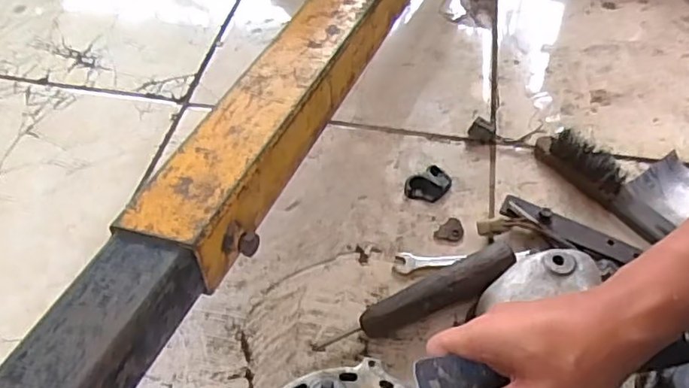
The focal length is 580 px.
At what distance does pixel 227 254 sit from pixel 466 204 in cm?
30.9

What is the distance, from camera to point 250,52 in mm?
850

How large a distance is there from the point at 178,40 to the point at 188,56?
33 millimetres

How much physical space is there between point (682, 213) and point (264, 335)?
0.49 m

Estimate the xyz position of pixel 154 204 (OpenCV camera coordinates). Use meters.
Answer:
(-0.146, 0.008, 0.447)

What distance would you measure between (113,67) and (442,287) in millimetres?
553

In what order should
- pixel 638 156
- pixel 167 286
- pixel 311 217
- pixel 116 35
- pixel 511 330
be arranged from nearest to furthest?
pixel 511 330 → pixel 167 286 → pixel 311 217 → pixel 638 156 → pixel 116 35

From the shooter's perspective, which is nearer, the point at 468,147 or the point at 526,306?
the point at 526,306

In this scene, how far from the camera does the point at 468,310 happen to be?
22.96 inches

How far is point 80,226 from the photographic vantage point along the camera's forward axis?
25.15 inches

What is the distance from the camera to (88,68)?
0.80 meters

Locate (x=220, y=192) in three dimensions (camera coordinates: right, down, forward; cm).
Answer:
(-9.8, -0.1, 45.5)

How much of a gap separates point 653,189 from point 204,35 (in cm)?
63.7

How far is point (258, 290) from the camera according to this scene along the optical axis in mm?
592

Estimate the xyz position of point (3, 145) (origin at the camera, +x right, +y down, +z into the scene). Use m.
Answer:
(-0.415, -0.059, 0.705)

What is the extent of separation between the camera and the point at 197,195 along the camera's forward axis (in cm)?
45.5

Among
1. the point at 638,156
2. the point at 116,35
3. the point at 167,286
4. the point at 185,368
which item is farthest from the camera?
the point at 116,35

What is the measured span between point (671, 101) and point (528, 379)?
24.03 inches

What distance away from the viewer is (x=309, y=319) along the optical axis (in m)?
0.57

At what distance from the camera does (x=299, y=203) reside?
2.186ft

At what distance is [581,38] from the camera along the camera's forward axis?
0.88 meters

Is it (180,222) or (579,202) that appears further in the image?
(579,202)

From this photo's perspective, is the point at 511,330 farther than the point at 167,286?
No
